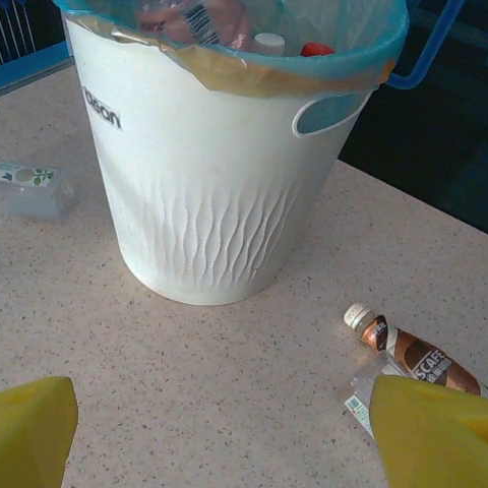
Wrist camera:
- lateral gap from the jaws to the pink bottle at (187, 20): Left 3 cm
- lateral gap from the jaws to the brown bottle at (429, 365): Right 20 cm
- the pink bottle at (187, 20) forward offset from the gripper tips along the gripper's axis: 39 cm
- forward gap from fingertips along the gripper's axis to the brown bottle at (429, 365): 23 cm
